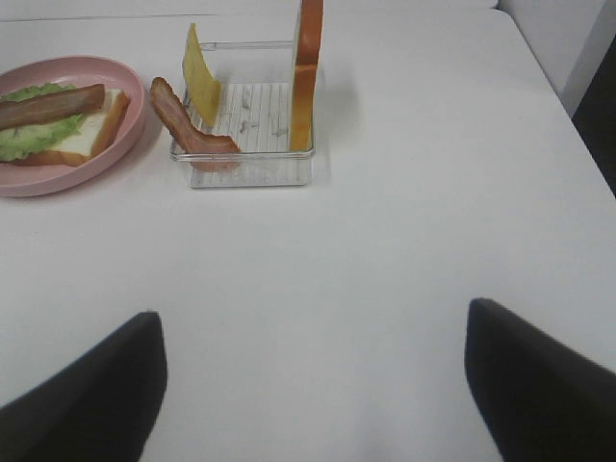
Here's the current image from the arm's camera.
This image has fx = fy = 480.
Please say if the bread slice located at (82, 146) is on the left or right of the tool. Left.
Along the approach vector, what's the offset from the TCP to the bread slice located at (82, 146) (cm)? Around 37.7 cm.
